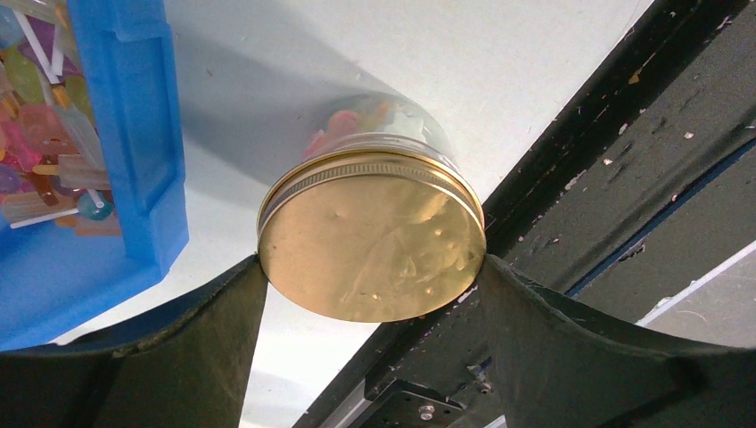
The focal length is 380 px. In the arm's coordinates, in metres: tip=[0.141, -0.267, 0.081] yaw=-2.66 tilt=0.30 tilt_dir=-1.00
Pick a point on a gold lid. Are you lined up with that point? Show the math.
Gold lid: pixel (371, 218)
Spot straight below the gripper: (374, 260)
Error right in the picture: about -0.001 m
Error up in the picture: about 0.029 m
Picture right, in the arm's axes = (cos(yaw), sin(yaw)) = (cos(-2.66), sin(-2.66)) = (-0.886, -0.463)
Picture up, in the arm's axes = (-sin(yaw), cos(yaw)) = (0.463, -0.886)
Move = error right * picture right + error up * picture up = -0.001 * (-0.886, -0.463) + 0.029 * (0.463, -0.886) = (0.014, -0.025) m
Target = tip + move = (0.141, -0.267) + (0.014, -0.025) = (0.155, -0.292) m
Distance to move = sqrt(0.014^2 + (-0.025)^2) = 0.029 m
Lined up (within 0.02 m)? 0.029 >= 0.02, so no
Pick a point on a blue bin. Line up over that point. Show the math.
Blue bin: pixel (69, 275)
Spot straight below the gripper: (374, 260)
Error right in the picture: about -0.133 m
Error up in the picture: about -0.016 m
Picture right, in the arm's axes = (cos(yaw), sin(yaw)) = (cos(-2.66), sin(-2.66)) = (-0.886, -0.463)
Picture up, in the arm's axes = (-sin(yaw), cos(yaw)) = (0.463, -0.886)
Move = error right * picture right + error up * picture up = -0.133 * (-0.886, -0.463) + (-0.016) * (0.463, -0.886) = (0.110, 0.076) m
Target = tip + move = (0.141, -0.267) + (0.110, 0.076) = (0.251, -0.191) m
Distance to move = sqrt(0.110^2 + 0.076^2) = 0.134 m
Lined up to begin with (within 0.02 m)? 0.134 >= 0.02, so no
